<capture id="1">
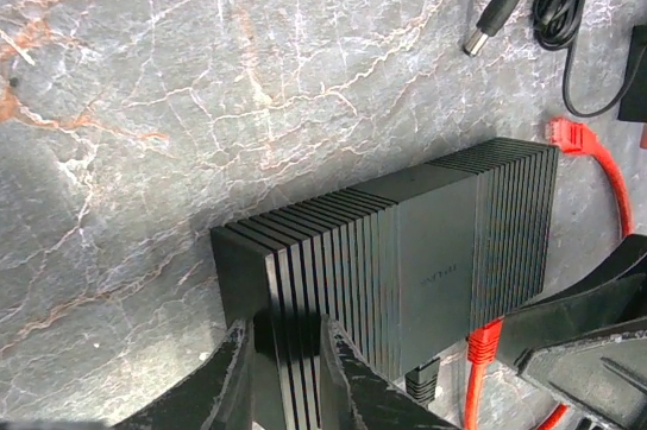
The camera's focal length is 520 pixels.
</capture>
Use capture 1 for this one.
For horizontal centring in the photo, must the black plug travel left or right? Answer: left
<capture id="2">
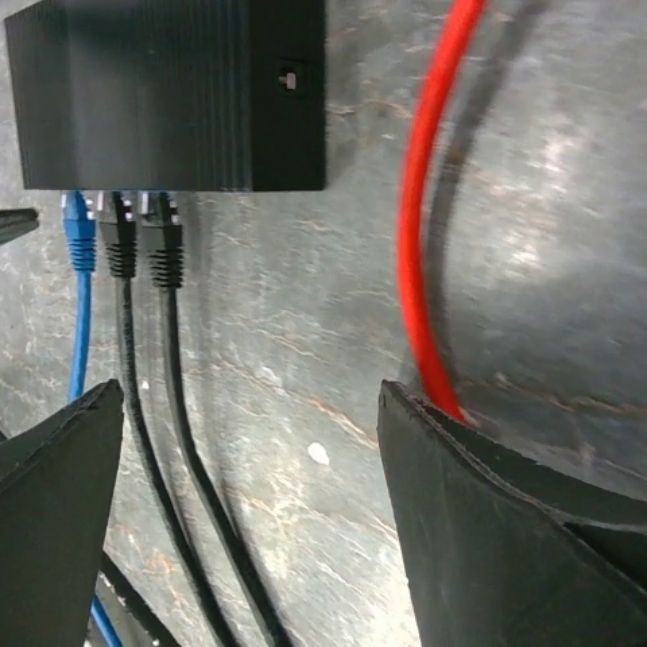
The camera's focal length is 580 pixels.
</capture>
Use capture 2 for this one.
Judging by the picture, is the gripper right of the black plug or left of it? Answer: right
